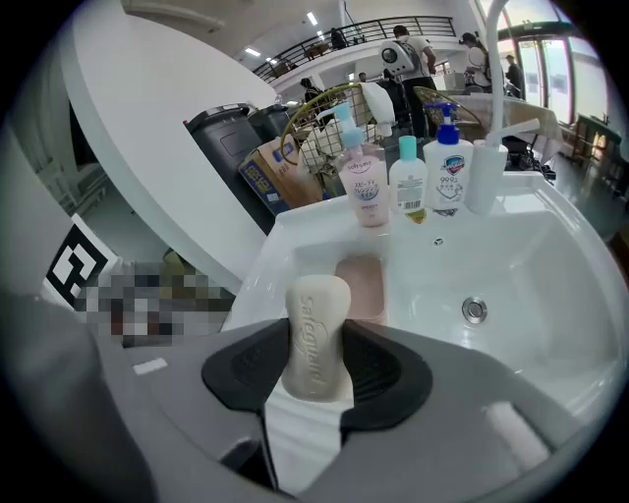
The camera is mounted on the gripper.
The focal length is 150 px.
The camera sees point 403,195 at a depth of 8.6 inches.
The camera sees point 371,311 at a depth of 7.5 inches.
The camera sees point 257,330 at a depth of 2.9 inches.
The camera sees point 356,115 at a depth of 16.1 inches.
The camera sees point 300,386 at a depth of 3.2 inches.
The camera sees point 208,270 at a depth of 19.7 inches.
